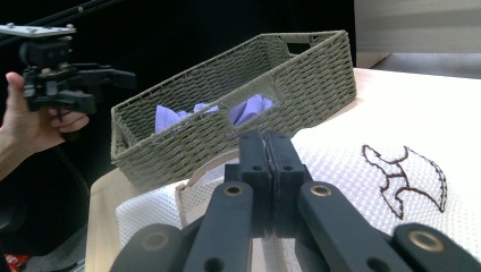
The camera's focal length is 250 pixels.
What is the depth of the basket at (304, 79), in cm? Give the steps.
True size ~ 37.9 cm
Edge pixels: (111, 150), (350, 56)
Size in pixels = sqrt((350 - 111)**2 + (150 - 56)**2) = 257 px
Distance = focal length * true size / size in pixels = 250 * 37.9 / 257 = 36.9 cm
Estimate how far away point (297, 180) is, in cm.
7.8
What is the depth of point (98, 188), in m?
0.498
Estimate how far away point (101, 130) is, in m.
0.989
